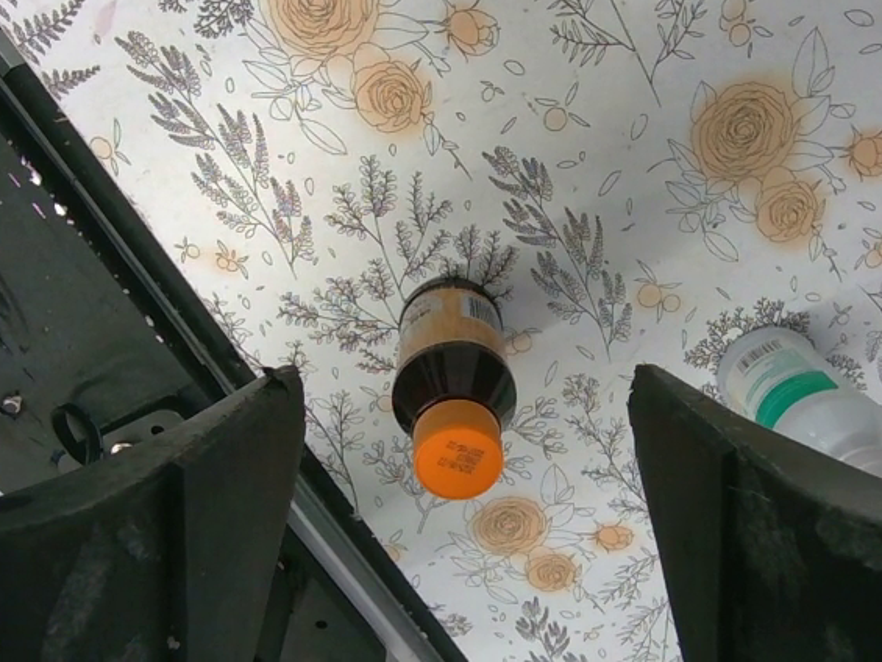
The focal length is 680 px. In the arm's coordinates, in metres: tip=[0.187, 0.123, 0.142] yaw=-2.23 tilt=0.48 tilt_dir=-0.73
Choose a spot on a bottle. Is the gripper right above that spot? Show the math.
Bottle: at (453, 358)
Spot straight below the gripper: (458, 206)
Offset right in the image ≈ -0.003 m
Offset up in the image ≈ -0.035 m
Image right, in the arm's axes = (cos(yaw), sin(yaw)) = (cos(-2.23), sin(-2.23)) = (-0.612, -0.790)
Image up, in the arm's axes = (-sin(yaw), cos(yaw)) = (0.790, -0.612)
Move = offset right · image right + offset up · image up = -0.003 · (-0.612, -0.790) + (-0.035) · (0.790, -0.612) = (-0.026, 0.024) m
New position = tip + move = (0.187, 0.123) + (-0.026, 0.024) = (0.161, 0.147) m
Length of the move = √((-0.026)² + 0.024²) = 0.035 m
Lined up (within 0.02 m)? 0.035 ≥ 0.02, so no
